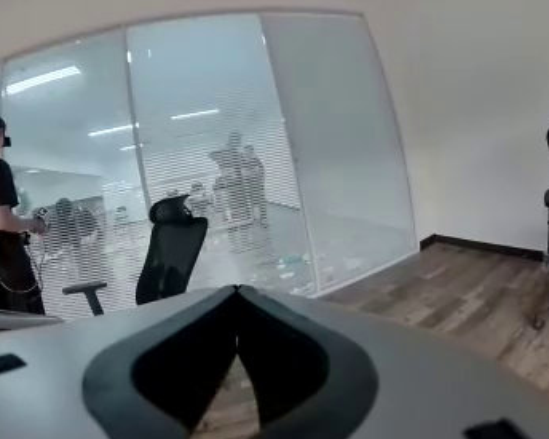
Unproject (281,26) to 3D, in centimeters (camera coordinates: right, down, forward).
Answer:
(9.9, -147.1, 149.1)

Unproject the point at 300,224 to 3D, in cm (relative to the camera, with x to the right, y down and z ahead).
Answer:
(18.6, 3.6, 173.3)

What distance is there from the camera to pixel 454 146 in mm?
1668

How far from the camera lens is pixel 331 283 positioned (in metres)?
1.869

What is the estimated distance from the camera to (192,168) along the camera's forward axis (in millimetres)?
1465

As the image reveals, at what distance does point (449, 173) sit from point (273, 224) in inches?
59.26

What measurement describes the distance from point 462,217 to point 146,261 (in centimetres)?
235.8

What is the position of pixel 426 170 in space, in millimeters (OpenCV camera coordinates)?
(1384, -390, 2005)

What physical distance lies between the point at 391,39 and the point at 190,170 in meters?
2.125

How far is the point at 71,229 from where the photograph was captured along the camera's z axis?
1.268 m

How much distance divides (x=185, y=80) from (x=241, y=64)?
0.418 m

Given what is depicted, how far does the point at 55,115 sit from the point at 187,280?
1.408 m

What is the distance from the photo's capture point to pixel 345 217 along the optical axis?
183.0cm

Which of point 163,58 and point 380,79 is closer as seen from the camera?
point 163,58

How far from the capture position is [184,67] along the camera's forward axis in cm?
133.9

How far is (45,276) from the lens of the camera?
1.244m

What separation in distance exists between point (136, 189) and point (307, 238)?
3.973 feet

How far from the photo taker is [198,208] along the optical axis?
1.515 m

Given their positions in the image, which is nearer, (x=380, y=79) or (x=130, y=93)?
(x=130, y=93)

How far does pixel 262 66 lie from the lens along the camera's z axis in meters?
1.496
